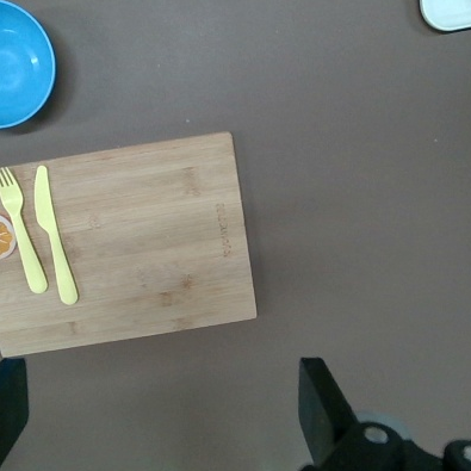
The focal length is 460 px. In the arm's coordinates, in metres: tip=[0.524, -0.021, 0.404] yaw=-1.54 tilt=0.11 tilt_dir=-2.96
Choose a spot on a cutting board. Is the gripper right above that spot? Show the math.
Cutting board: at (150, 221)
Where the gripper would land: (179, 181)
Error right in the image ~ -0.035 m
Error up in the image ~ -0.048 m
Image right, in the arm's axes = (cos(yaw), sin(yaw)) = (cos(-1.54), sin(-1.54)) = (0.031, -1.000)
Image up, in the arm's axes = (-sin(yaw), cos(yaw)) = (1.000, 0.031)
Move = error right * image right + error up * image up = -0.035 * (0.031, -1.000) + (-0.048) * (1.000, 0.031) = (-0.049, 0.034) m
Target = tip + move = (0.524, -0.021) + (-0.049, 0.034) = (0.475, 0.013) m
Distance to move = sqrt((-0.049)**2 + 0.034**2) = 0.060 m
Lined up (within 0.02 m)? 0.060 >= 0.02, so no
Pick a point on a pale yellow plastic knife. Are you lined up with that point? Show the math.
Pale yellow plastic knife: at (42, 194)
Where the gripper would land: (179, 181)
Error right in the image ~ -0.162 m
Error up in the image ~ -0.012 m
Image right, in the arm's axes = (cos(yaw), sin(yaw)) = (cos(-1.54), sin(-1.54)) = (0.031, -1.000)
Image up, in the arm's axes = (-sin(yaw), cos(yaw)) = (1.000, 0.031)
Move = error right * image right + error up * image up = -0.162 * (0.031, -1.000) + (-0.012) * (1.000, 0.031) = (-0.017, 0.162) m
Target = tip + move = (0.524, -0.021) + (-0.017, 0.162) = (0.507, 0.141) m
Distance to move = sqrt((-0.017)**2 + 0.162**2) = 0.163 m
Lined up (within 0.02 m)? 0.163 >= 0.02, so no
